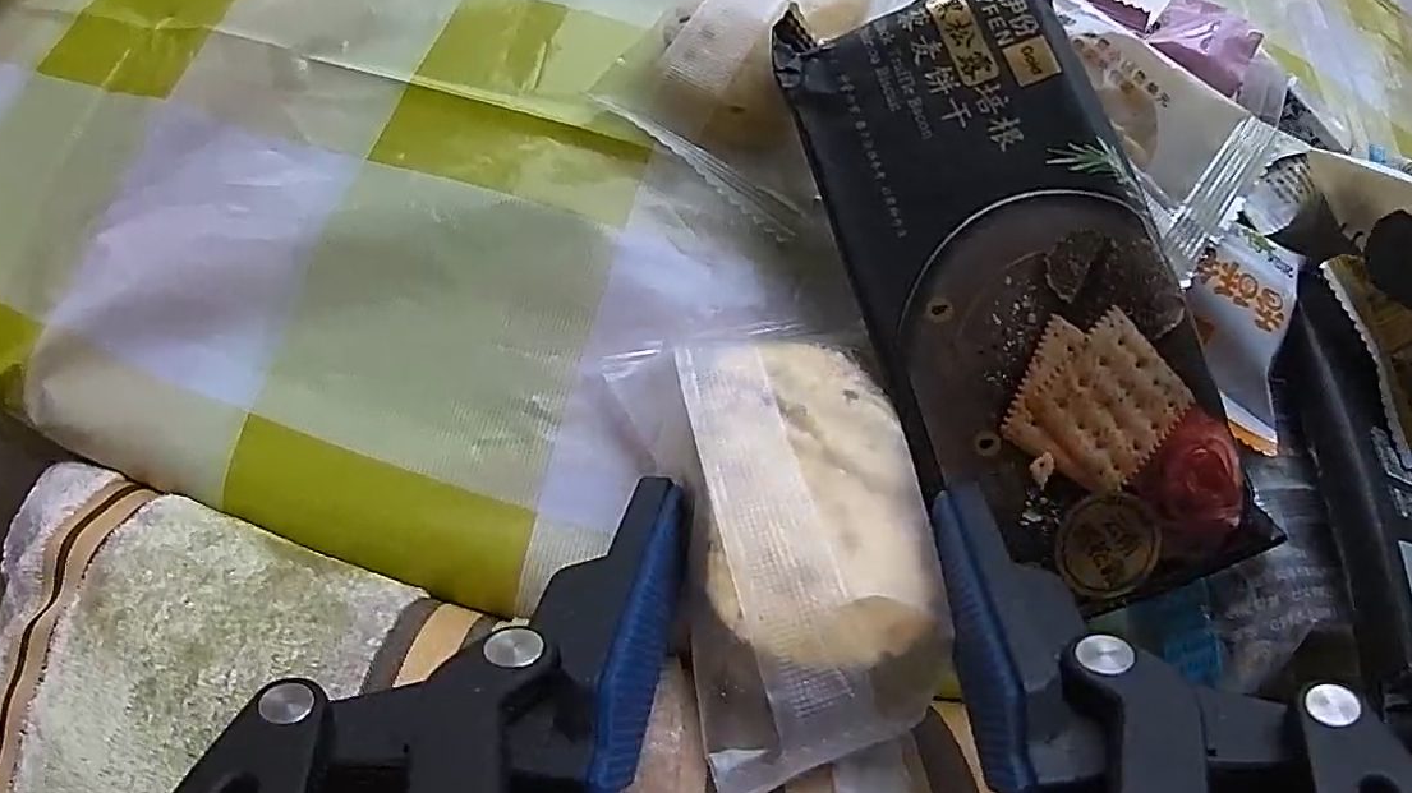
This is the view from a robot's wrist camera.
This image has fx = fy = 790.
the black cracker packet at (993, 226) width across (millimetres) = 51
